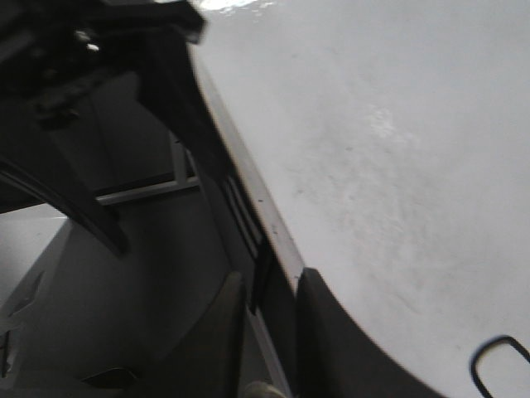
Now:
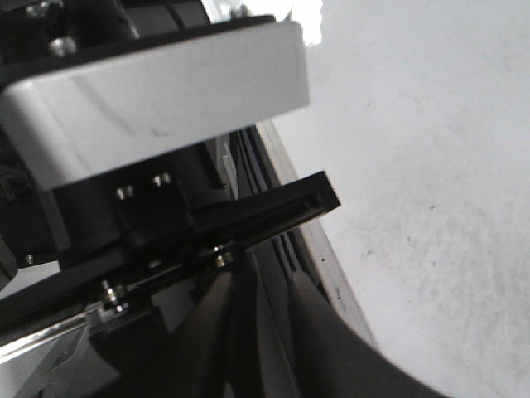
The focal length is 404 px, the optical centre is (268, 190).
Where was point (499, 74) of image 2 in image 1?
[404, 24]
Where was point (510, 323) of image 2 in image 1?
[408, 241]
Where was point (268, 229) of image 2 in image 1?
moved
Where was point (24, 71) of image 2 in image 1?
moved
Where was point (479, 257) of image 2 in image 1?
[386, 189]
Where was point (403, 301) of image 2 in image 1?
[327, 231]
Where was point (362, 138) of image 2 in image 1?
[290, 87]
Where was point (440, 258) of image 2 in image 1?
[355, 192]
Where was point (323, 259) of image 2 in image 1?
[261, 200]
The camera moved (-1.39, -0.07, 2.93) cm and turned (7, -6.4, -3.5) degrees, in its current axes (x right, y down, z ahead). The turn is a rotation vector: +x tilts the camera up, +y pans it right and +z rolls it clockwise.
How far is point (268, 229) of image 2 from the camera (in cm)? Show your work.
Same point in image 1: it moved, so can't triangulate
Depth ≈ 17.3 cm
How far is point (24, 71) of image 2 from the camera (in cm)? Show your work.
Same point in image 1: it moved, so can't triangulate
Depth ≈ 8.0 cm
